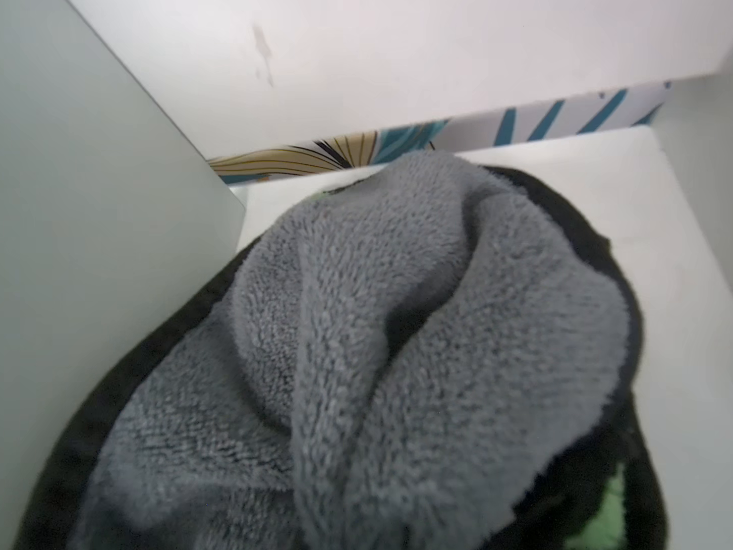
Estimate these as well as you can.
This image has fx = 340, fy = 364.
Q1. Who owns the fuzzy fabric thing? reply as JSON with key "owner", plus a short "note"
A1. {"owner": null, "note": "can't tell who owns it from the photo"}

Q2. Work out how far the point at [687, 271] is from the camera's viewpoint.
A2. 4.2 inches

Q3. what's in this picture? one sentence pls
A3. A crumpled grey plush cloth with a black edge sits on a white surface between pale panels, with a strip of leafy pattern visible behind it.

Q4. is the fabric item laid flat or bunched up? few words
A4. Bunched up, not flat

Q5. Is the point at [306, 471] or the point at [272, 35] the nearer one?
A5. the point at [306, 471]

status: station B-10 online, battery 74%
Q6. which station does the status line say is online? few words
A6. Station B-10

